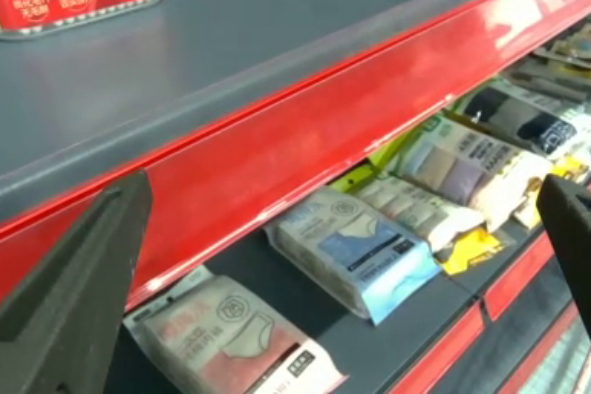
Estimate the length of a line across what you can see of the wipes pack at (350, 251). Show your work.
True span ≈ 12.5 cm
Opposite edges: (321, 287), (381, 215)
Apparent span = √((381 − 321)² + (287 − 215)²) = 94 px
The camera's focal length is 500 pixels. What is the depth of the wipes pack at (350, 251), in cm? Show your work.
Distance = focal length × true span / apparent span = 500 × 12.5 / 94 = 66.5 cm
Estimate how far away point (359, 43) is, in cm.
20.7
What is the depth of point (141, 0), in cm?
23.4
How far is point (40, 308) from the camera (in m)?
0.09
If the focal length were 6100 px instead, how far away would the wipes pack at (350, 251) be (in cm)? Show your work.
Distance = focal length × true span / apparent span = 6100 × 12.5 / 94 = 811.2 cm
